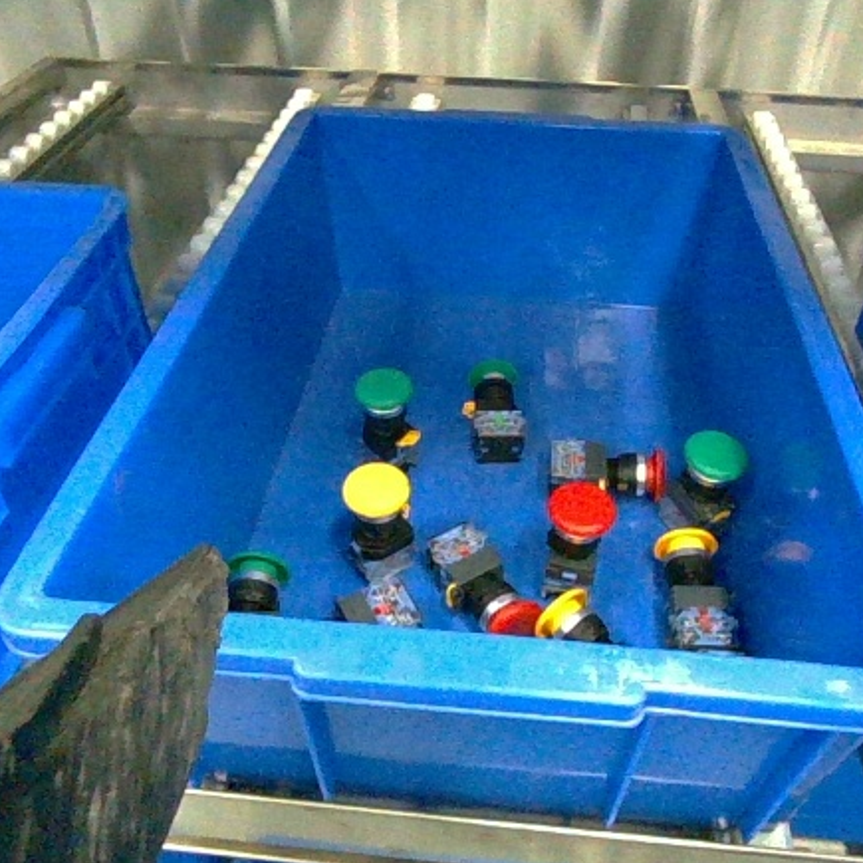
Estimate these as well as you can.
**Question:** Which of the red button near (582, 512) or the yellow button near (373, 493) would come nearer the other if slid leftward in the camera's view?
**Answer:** the red button

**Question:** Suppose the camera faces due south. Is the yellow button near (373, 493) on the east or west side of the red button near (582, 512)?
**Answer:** east

